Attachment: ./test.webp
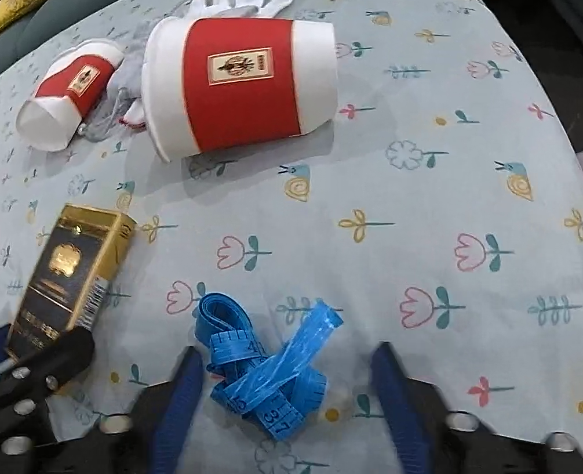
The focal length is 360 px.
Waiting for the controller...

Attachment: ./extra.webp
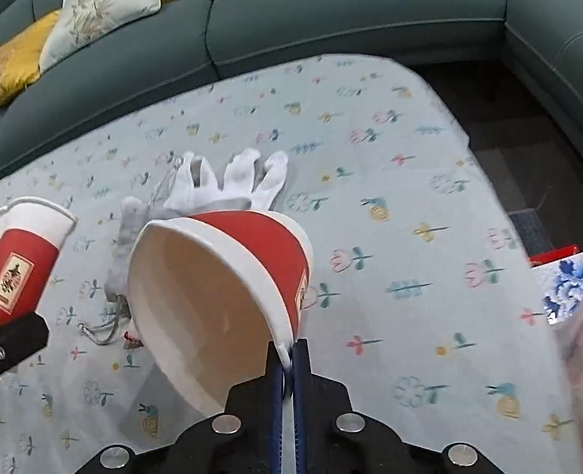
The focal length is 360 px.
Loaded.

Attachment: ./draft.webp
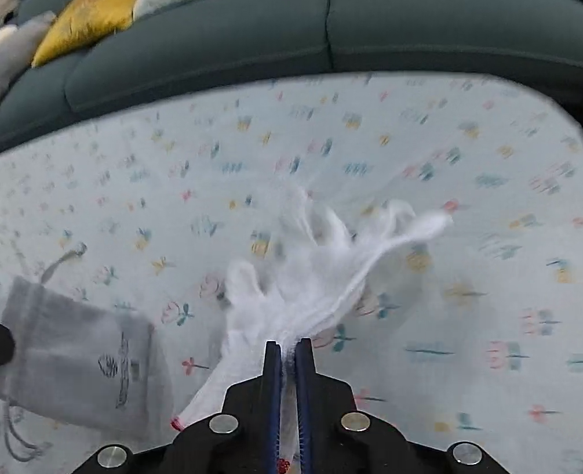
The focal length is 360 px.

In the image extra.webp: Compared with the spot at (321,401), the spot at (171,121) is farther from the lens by 25.8 centimeters.
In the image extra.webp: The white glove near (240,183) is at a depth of 25.0 centimeters.
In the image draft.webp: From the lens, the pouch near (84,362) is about 15.9 centimeters away.
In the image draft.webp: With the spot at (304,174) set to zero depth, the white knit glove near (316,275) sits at -7.1 centimeters.
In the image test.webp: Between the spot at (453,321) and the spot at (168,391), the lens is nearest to the spot at (168,391).
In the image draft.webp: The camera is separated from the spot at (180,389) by 18.3 centimeters.
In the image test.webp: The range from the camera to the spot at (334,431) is 11.0 centimeters.
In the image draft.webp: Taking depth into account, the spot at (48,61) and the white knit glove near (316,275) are 120.5 centimeters apart.
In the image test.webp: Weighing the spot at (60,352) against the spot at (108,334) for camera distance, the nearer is the spot at (60,352).
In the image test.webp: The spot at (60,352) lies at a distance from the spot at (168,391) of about 6.4 centimeters.
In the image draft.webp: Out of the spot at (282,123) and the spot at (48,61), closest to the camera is the spot at (282,123).
